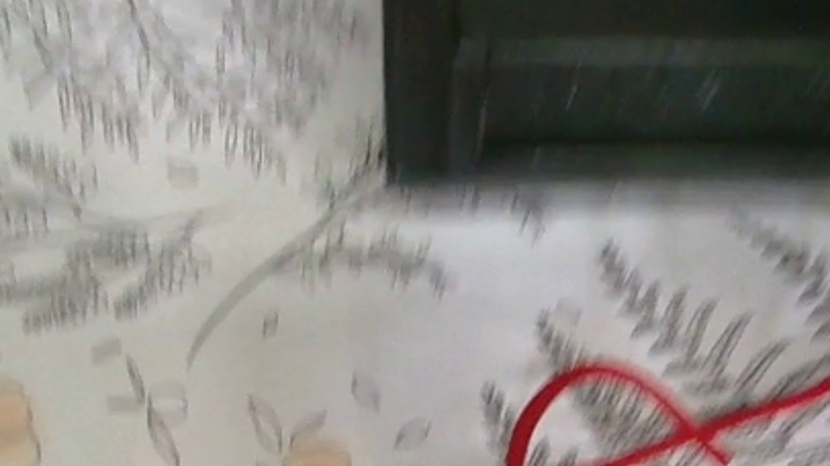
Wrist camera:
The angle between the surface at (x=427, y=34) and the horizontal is 50 degrees.
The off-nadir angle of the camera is 12 degrees.
